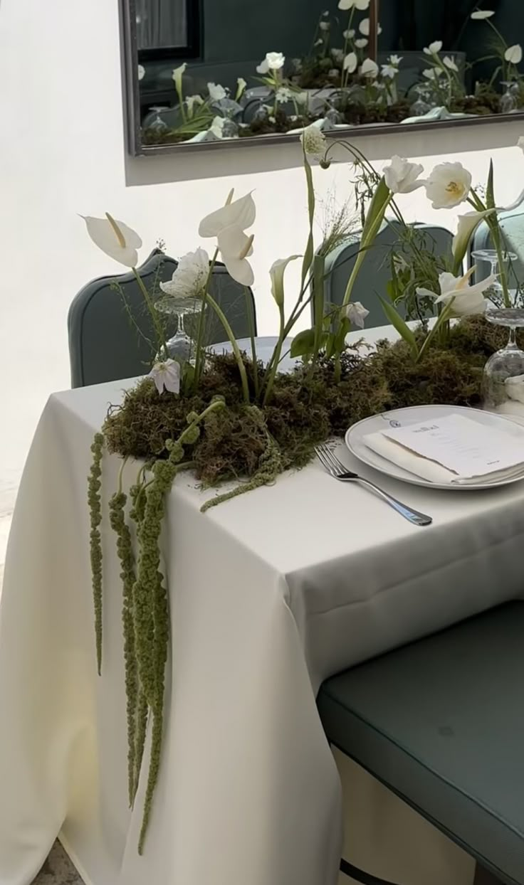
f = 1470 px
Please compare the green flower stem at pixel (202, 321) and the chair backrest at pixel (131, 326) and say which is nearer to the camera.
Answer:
green flower stem
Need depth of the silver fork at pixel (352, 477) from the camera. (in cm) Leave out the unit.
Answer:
214
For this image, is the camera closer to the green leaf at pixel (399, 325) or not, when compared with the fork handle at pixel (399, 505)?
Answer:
no
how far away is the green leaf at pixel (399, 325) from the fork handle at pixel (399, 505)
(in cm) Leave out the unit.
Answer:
45
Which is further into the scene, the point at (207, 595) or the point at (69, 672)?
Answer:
point at (69, 672)
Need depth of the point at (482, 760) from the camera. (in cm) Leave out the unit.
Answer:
195
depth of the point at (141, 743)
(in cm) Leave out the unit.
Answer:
222
